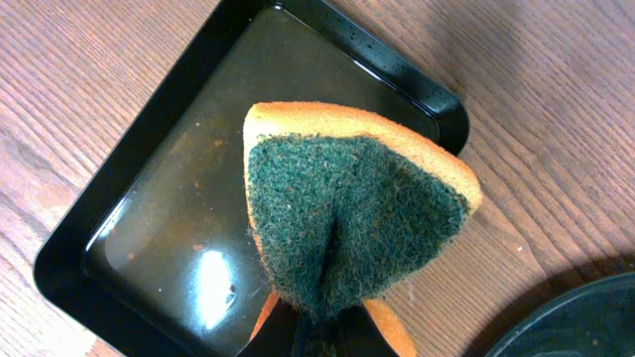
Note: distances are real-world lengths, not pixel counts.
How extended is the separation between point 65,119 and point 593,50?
1.398ft

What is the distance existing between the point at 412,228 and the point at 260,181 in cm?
3.4

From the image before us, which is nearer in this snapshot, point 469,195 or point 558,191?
point 469,195

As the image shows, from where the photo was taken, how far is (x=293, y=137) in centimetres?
6.7

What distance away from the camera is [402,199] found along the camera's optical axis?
70mm

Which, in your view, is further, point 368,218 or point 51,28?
point 51,28

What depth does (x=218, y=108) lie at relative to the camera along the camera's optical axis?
9.94 inches

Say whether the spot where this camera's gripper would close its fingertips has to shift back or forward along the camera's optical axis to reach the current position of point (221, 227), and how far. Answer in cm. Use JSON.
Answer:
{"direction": "forward", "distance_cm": 15.8}

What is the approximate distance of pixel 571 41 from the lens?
253 mm

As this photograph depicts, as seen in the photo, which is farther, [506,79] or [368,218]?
[506,79]

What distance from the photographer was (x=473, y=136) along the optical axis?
0.834ft

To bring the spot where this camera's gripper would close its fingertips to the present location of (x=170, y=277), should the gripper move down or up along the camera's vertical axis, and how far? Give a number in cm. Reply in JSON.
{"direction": "down", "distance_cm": 4.4}

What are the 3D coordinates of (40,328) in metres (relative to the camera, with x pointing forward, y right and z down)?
(0.258, -0.226, 0.121)

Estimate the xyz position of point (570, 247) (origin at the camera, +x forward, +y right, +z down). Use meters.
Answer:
(0.254, 0.199, 0.055)

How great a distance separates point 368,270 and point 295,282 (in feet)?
0.06

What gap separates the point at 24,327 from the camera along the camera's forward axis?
10.17 inches

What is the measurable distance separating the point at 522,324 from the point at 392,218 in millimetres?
241

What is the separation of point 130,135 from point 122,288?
12.5 cm

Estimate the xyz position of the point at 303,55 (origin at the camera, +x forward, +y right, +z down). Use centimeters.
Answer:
(25.2, -1.3, -9.7)

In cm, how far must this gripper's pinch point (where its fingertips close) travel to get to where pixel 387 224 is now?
3.7

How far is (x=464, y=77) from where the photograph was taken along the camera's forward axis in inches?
10.00

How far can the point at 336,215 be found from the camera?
7.6 centimetres

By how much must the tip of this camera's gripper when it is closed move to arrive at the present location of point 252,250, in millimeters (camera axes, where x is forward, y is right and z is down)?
(159, -52, 23)

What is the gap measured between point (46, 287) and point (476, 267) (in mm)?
314

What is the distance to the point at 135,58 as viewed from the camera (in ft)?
0.84
